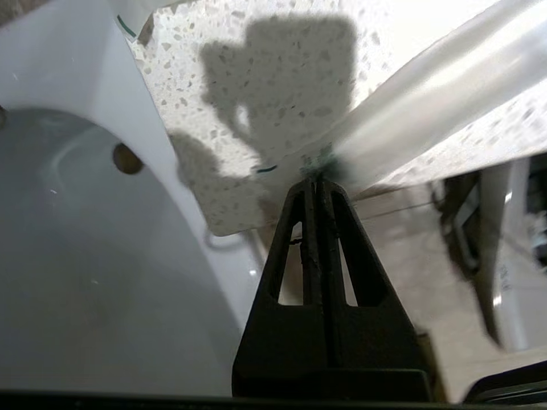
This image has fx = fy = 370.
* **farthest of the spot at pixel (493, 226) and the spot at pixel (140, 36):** The spot at pixel (493, 226).
